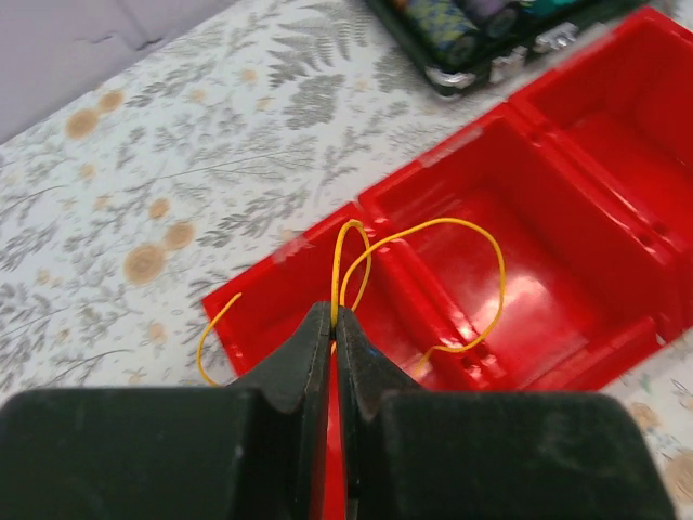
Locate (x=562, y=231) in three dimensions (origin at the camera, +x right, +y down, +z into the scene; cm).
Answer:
(15.4, -2.2, 28.9)

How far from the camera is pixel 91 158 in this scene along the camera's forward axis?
442mm

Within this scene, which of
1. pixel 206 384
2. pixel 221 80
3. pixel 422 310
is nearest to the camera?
pixel 422 310

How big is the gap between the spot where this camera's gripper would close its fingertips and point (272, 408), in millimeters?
110

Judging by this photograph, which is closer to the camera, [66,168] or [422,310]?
[422,310]

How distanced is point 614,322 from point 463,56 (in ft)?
0.810

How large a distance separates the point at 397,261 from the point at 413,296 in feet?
0.077

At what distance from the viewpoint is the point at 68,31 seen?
0.433 m

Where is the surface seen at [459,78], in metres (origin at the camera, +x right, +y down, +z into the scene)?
(0.100, -0.152, 0.347)

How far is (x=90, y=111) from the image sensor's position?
0.467 meters

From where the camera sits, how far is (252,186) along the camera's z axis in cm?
39.0

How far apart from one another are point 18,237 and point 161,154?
6.62 inches

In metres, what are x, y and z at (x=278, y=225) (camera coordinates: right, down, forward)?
(-0.051, -0.033, 0.371)

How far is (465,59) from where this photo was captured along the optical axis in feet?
1.210

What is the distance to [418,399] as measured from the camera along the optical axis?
0.111 ft

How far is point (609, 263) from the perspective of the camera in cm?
26.4

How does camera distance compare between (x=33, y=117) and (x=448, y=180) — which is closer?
(x=448, y=180)

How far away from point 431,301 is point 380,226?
0.185 ft

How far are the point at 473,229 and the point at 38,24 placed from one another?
0.462 metres

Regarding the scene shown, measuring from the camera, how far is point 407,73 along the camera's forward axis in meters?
0.401

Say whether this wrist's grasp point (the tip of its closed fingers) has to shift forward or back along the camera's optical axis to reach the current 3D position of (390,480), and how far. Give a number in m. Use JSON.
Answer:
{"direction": "back", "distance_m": 0.115}

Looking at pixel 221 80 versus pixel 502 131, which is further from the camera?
pixel 221 80

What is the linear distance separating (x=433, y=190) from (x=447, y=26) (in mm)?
157

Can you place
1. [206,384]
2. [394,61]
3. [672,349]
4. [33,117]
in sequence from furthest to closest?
1. [33,117]
2. [394,61]
3. [206,384]
4. [672,349]

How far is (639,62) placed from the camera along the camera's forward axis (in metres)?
0.300

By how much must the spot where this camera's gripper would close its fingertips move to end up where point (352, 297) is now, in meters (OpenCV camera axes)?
(0.013, 0.008, 0.180)

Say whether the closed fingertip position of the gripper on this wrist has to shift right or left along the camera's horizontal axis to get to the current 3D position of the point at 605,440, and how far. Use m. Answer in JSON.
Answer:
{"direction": "right", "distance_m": 0.022}
